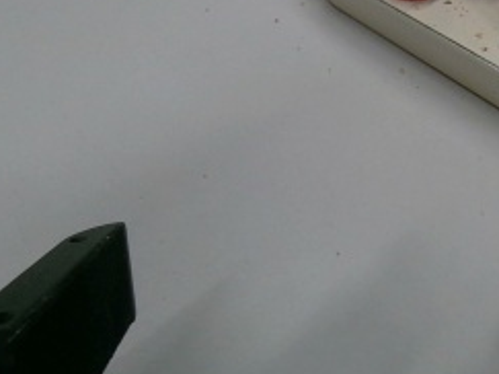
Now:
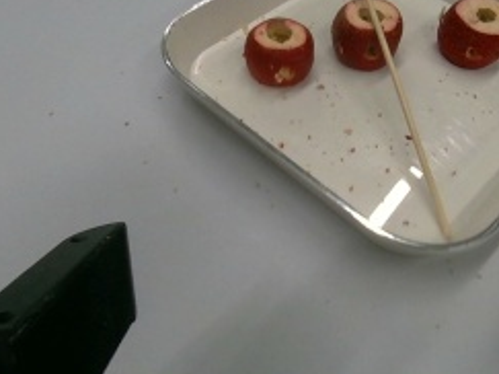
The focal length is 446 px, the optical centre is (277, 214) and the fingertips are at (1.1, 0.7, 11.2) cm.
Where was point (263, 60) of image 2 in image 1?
out of view
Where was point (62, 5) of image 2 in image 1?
out of view
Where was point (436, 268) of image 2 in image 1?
out of view
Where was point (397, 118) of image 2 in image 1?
out of view
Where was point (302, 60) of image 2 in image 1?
out of view
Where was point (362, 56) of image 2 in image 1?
out of view
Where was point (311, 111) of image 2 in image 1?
[442, 19]
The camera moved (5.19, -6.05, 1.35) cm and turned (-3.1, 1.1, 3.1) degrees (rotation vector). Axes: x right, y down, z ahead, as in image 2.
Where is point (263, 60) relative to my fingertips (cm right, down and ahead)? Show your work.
Same point in image 1: out of view, so can't triangulate
Depth: about 17.8 cm
Right of the camera = (x - centre x) * depth / focal length = (263 - 277) * 17.8 / 446 = -0.6 cm
Down from the camera = (y - centre y) * depth / focal length = (60 - 214) * 17.8 / 446 = -6.1 cm
Offset = (right, down, depth) - fingertips = (-0.6, -6.1, 17.8) - (1.1, 0.7, 11.2) = (-1.7, -6.8, 6.6) cm
Would the fingertips close on that exact spot? no
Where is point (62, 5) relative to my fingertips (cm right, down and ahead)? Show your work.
Same point in image 1: out of view, so can't triangulate
Depth: about 21.8 cm
Right of the camera: about -10.6 cm
Down from the camera: about -10.4 cm
Offset = (right, down, depth) - fingertips = (-10.6, -10.4, 21.8) - (1.1, 0.7, 11.2) = (-11.7, -11.1, 10.6) cm
Would the fingertips close on that exact spot? no
